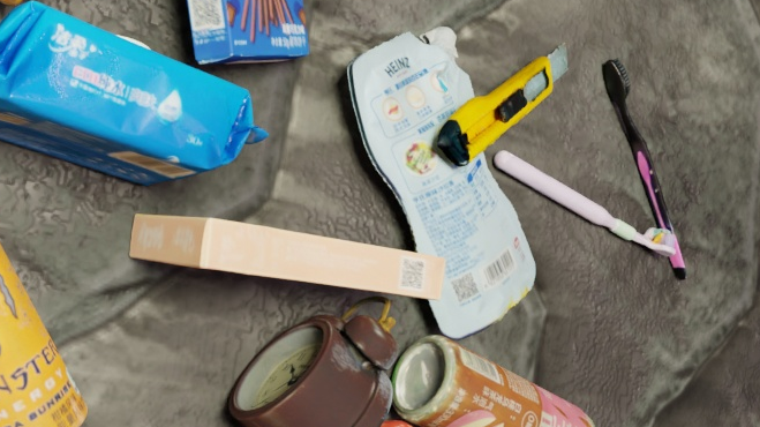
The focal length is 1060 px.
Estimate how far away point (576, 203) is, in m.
0.758
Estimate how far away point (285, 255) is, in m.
0.569
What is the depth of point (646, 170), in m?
0.805
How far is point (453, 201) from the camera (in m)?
0.658
